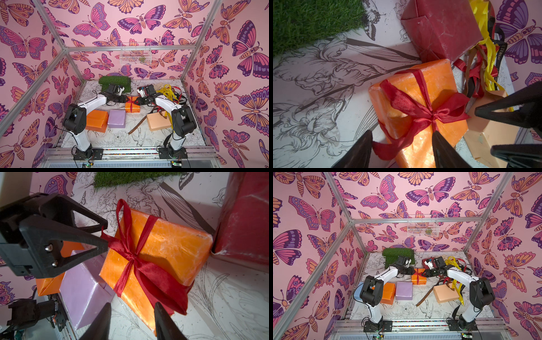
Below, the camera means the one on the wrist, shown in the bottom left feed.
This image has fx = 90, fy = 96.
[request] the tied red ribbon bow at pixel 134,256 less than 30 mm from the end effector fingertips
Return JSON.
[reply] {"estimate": false}
